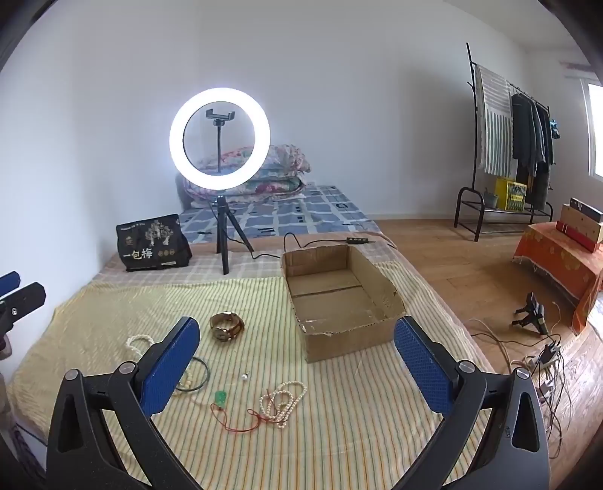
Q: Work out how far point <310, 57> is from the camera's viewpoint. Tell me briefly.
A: From where the picture was taken, point <310, 57> is about 1.308 m away.
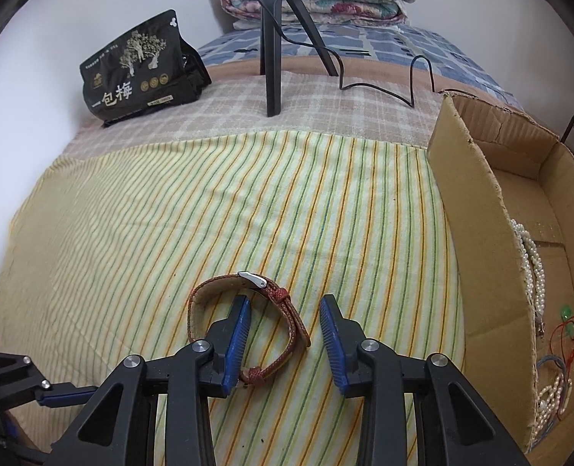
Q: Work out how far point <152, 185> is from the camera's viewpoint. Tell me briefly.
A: From where the picture was taken, point <152, 185> is about 0.187 m away.
